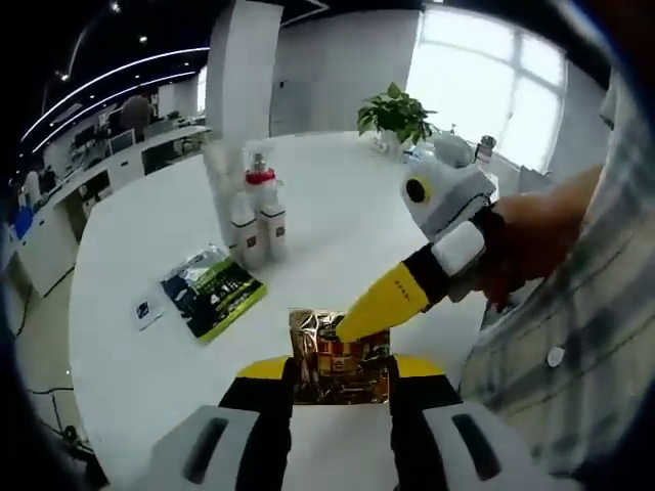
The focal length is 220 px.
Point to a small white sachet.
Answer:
(145, 310)

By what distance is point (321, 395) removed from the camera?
110 mm

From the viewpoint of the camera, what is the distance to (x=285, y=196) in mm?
483

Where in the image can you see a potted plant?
(394,109)

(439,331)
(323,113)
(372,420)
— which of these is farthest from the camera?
(323,113)

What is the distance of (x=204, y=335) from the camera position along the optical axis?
0.209 m

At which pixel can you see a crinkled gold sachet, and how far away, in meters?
[340,346], 0.117 meters

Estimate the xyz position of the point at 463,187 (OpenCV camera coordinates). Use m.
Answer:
(0.096, -0.054, 0.138)

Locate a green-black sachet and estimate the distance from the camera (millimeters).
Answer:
(213, 295), 253 millimeters

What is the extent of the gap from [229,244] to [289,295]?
112 millimetres

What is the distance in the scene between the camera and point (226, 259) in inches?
11.86

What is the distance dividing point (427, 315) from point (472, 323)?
0.080m

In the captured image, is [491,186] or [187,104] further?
[187,104]

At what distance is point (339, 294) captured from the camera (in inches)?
11.44

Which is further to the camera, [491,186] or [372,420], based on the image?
[372,420]

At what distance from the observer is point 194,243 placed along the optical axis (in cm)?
32.9

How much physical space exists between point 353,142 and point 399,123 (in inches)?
12.31

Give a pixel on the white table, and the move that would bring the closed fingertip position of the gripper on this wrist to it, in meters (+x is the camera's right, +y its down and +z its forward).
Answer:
[347,215], offset (0.024, -0.143, 0.322)

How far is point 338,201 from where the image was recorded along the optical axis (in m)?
0.494

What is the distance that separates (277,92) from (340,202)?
3.424m

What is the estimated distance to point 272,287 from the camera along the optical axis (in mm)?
283

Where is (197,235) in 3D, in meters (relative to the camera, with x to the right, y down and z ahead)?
(-0.265, -0.045, 0.346)
